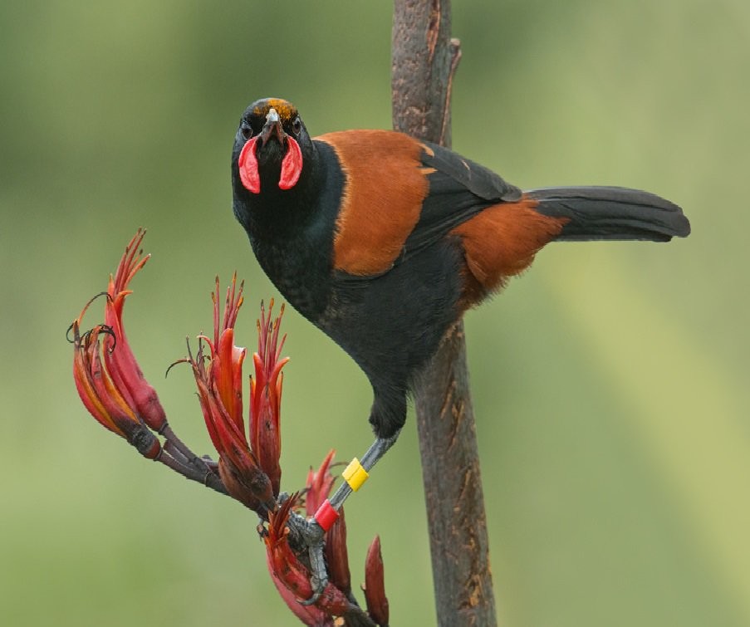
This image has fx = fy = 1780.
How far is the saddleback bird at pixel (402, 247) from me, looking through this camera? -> 863 mm
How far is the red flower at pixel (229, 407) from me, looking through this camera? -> 754 mm
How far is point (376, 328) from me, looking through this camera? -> 877 mm
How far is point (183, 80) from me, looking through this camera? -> 1127 mm
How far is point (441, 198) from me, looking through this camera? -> 865 mm
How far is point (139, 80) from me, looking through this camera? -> 1133 mm
